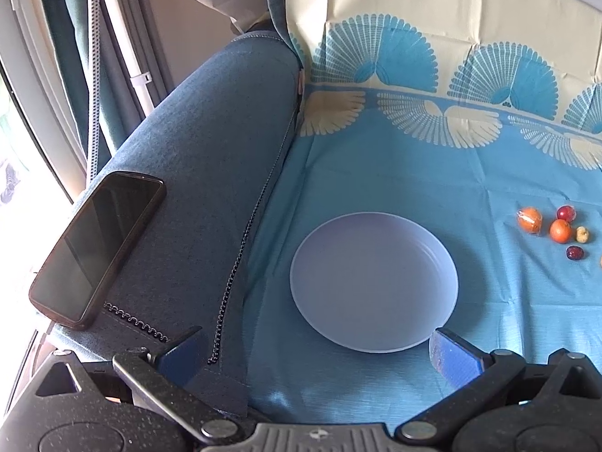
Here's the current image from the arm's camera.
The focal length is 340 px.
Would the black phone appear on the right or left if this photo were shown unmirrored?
left
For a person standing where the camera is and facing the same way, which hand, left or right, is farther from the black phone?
right
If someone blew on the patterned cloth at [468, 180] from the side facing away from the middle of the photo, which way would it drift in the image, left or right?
left
